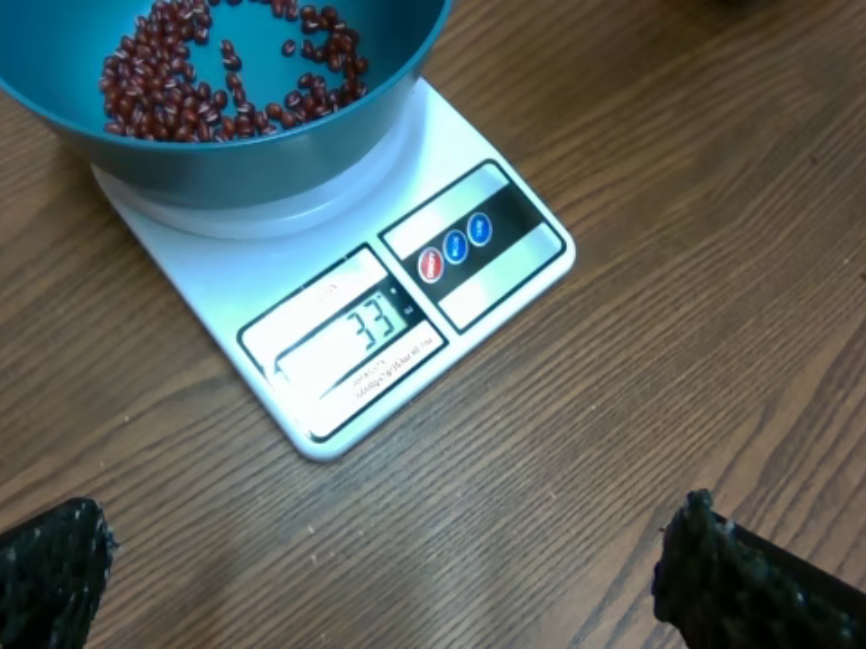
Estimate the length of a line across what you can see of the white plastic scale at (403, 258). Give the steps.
Real span ≈ 15.0 cm
Edge pixels: (204, 323), (468, 122)
Span in the image = √((468 − 204)² + (323 − 122)²) = 332 px
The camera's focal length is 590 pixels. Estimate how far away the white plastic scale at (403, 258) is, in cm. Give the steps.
Depth = focal length × real span ÷ span in the image = 590 × 15.0 ÷ 332 = 26.7 cm
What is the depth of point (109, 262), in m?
0.261
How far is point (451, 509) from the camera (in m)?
0.233
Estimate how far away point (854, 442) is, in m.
0.254
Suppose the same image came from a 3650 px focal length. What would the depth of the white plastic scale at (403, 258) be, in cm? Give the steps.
Depth = focal length × real span ÷ span in the image = 3650 × 15.0 ÷ 332 = 164.9 cm
